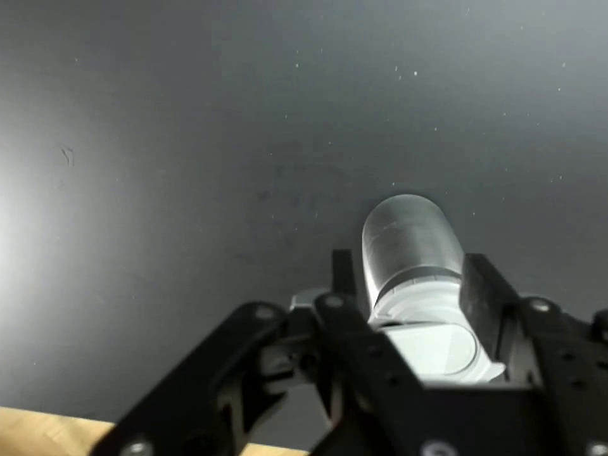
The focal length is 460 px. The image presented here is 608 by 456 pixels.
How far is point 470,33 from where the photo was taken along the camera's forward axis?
45.9 cm

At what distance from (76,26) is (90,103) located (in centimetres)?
7.9

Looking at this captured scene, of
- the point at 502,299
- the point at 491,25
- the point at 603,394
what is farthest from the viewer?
the point at 491,25

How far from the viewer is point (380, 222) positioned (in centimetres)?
44.3

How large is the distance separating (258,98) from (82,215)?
0.256 m

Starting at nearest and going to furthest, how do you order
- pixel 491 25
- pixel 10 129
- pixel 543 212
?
1. pixel 491 25
2. pixel 543 212
3. pixel 10 129

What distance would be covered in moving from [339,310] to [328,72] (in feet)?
1.340

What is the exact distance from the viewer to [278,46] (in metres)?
0.486

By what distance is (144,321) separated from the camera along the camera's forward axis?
1.966 feet

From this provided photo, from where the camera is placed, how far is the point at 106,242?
57.4cm

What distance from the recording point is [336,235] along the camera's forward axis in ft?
1.756

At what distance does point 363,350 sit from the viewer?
0.318 feet

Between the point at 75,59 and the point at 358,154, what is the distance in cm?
32.4

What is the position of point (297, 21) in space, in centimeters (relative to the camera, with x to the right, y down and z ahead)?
(-0.6, -21.1, 47.7)

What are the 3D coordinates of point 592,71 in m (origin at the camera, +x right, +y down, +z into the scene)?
(0.290, -0.158, 0.455)

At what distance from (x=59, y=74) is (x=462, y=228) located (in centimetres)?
47.7

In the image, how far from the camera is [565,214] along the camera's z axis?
1.634 feet

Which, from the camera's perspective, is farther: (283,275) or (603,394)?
(283,275)

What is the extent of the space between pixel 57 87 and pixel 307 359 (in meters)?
0.527

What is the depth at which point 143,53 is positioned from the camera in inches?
19.92

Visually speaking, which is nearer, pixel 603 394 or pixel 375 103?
pixel 603 394

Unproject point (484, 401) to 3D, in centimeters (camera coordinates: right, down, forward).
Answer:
(3.6, 3.4, 9.1)

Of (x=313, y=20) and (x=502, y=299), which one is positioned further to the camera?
(x=313, y=20)
